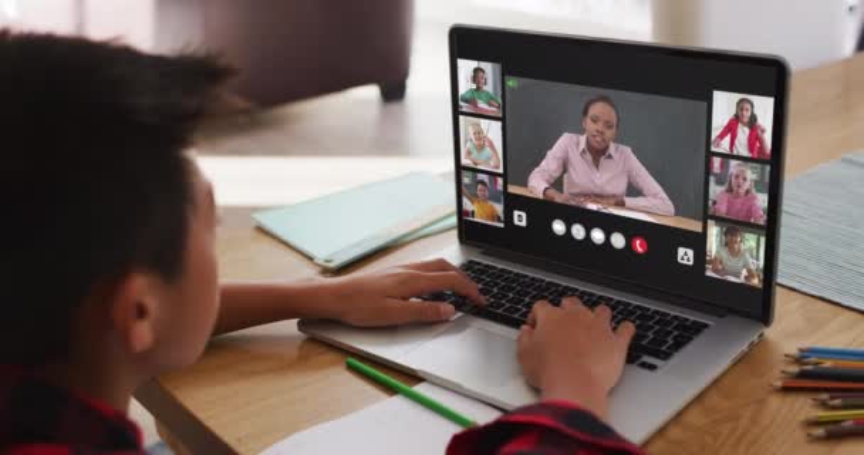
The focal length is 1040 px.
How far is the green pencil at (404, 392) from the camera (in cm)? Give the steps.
Edges: (346, 360), (473, 426)
Actual size parallel to the image plane ≈ 11.8 cm
Size in pixels = √((473 - 346)² + (426 - 360)²) = 143 px
Distance from the camera = focal length · actual size / size in pixels = 1040 · 11.8 / 143 = 85.8 cm
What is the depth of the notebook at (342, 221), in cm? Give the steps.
Edges: (266, 232), (454, 183)
Actual size parallel to the image plane ≈ 22.8 cm
Size in pixels = √((454 - 266)² + (232 - 183)²) = 194 px
Distance from the camera = focal length · actual size / size in pixels = 1040 · 22.8 / 194 = 122.2 cm
